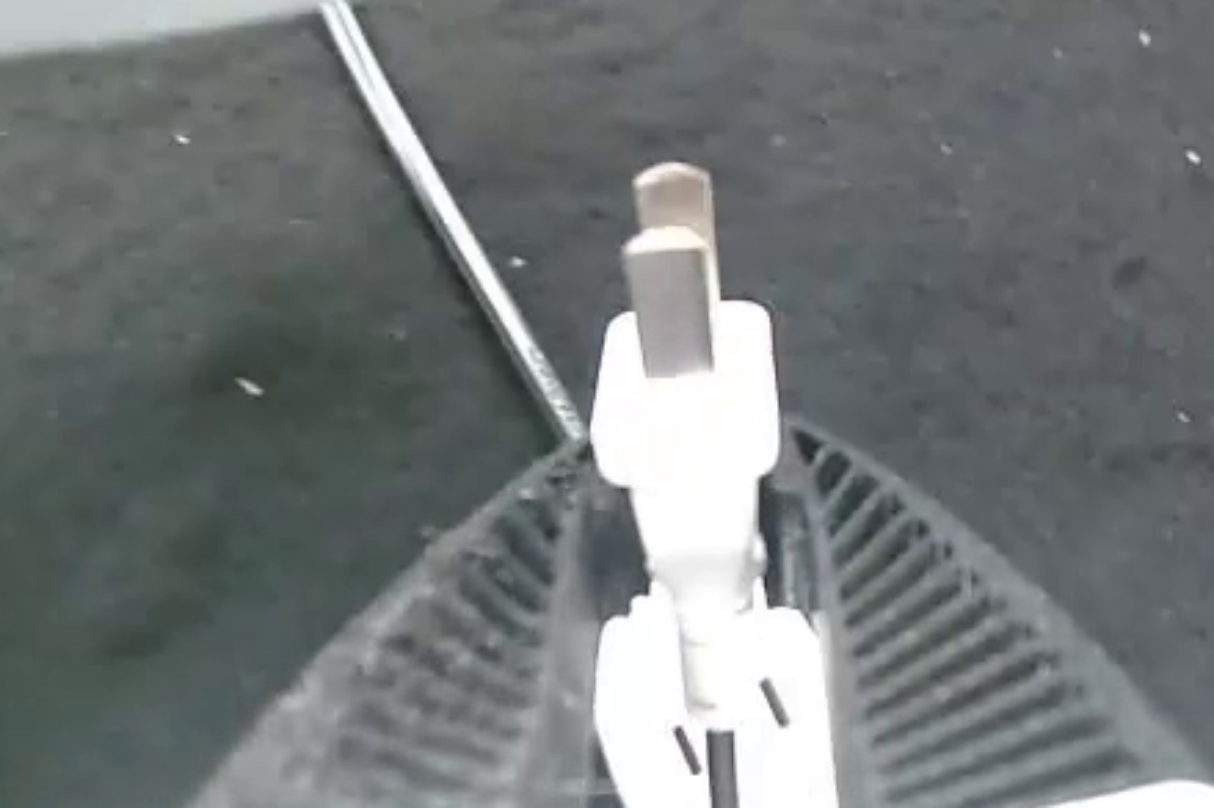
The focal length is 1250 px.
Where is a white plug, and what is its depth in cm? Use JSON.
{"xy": [682, 428], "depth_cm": 10.8}
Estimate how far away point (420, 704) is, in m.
0.089
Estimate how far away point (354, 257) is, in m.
0.177
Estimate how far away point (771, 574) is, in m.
0.116
